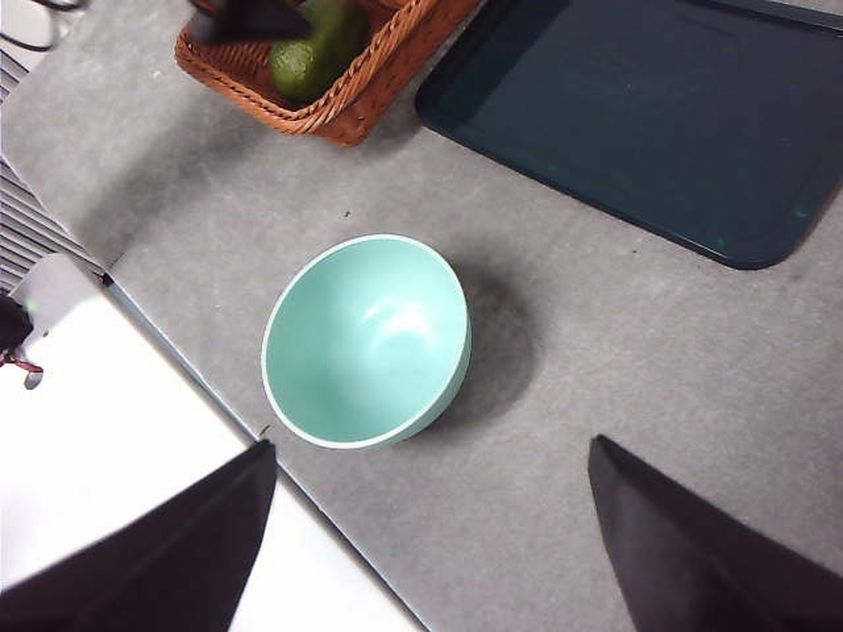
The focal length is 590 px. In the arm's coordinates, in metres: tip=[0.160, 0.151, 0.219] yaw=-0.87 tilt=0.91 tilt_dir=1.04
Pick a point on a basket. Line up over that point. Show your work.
Basket: at (357, 99)
Going straight down, the gripper lands at: (588, 551)
Offset right in the image ≈ -0.112 m
Offset up in the image ≈ 0.279 m
Image right, in the arm's axes = (cos(yaw), sin(yaw)) = (cos(-0.87), sin(-0.87)) = (0.645, -0.764)
Image up, in the arm's axes = (-sin(yaw), cos(yaw)) = (0.764, 0.645)
Move = offset right × image right + offset up × image up = -0.112 × (0.645, -0.764) + 0.279 × (0.764, 0.645) = (0.141, 0.266) m
Goal = tip + move = (0.160, 0.151) + (0.141, 0.266) = (0.301, 0.417) m
Length of the move = √(0.141² + 0.266²) = 0.301 m
Lined up already (within 0.02 m)? 0.301 ≥ 0.02, so no
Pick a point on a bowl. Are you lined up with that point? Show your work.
Bowl: at (362, 342)
Going straight down, the gripper lands at: (588, 551)
Offset right in the image ≈ -0.125 m
Offset up in the image ≈ 0.124 m
Image right, in the arm's axes = (cos(yaw), sin(yaw)) = (cos(-0.87), sin(-0.87)) = (0.645, -0.764)
Image up, in the arm's axes = (-sin(yaw), cos(yaw)) = (0.764, 0.645)
Move = offset right × image right + offset up × image up = -0.125 × (0.645, -0.764) + 0.124 × (0.764, 0.645) = (0.014, 0.175) m
Goal = tip + move = (0.160, 0.151) + (0.014, 0.175) = (0.174, 0.326) m
Length of the move = √(0.014² + 0.175²) = 0.176 m
Lined up (within 0.02 m)? 0.176 ≥ 0.02, so no
